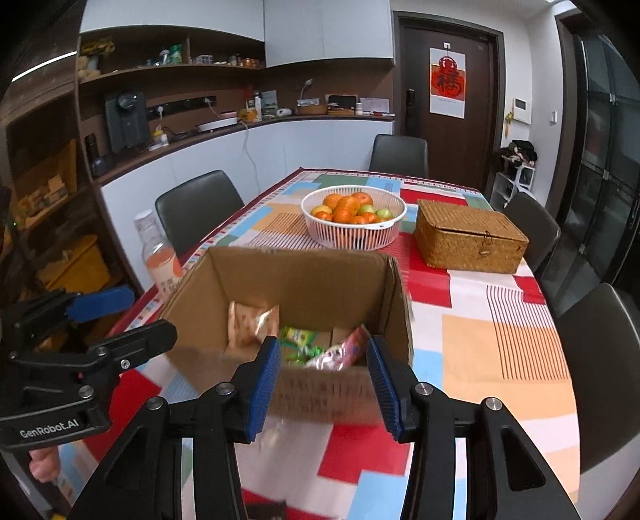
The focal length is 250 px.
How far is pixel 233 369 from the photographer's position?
18.3 cm

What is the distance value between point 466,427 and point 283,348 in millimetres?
307

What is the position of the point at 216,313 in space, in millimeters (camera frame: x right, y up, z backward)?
(-148, -52, -315)

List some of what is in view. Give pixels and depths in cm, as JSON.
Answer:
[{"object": "beige cracker packet", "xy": [250, 320], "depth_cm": 32.4}, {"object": "pink packet", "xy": [340, 352], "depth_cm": 31.2}, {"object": "pink drink bottle", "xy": [160, 256], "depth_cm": 35.7}, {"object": "white fruit basket", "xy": [354, 218], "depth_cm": 51.5}, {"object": "wicker box", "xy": [470, 240], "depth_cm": 43.4}, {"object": "open cardboard box", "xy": [296, 280], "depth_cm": 30.6}]

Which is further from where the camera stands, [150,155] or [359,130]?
[359,130]

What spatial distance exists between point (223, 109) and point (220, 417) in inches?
87.85

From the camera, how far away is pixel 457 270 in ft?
1.582

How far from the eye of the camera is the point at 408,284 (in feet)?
1.467

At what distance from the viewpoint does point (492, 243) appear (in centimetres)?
42.6

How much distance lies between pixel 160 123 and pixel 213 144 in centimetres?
48.8

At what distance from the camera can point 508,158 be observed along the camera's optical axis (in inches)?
55.68

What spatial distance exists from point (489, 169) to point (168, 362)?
248.3cm

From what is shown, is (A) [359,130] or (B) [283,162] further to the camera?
(B) [283,162]

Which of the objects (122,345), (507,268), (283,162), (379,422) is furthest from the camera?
(283,162)

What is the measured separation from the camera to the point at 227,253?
292 mm

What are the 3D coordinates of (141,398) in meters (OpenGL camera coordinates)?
(-0.280, -0.188, -0.267)

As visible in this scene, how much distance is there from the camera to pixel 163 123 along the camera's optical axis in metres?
1.103

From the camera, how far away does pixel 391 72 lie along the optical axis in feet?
4.822
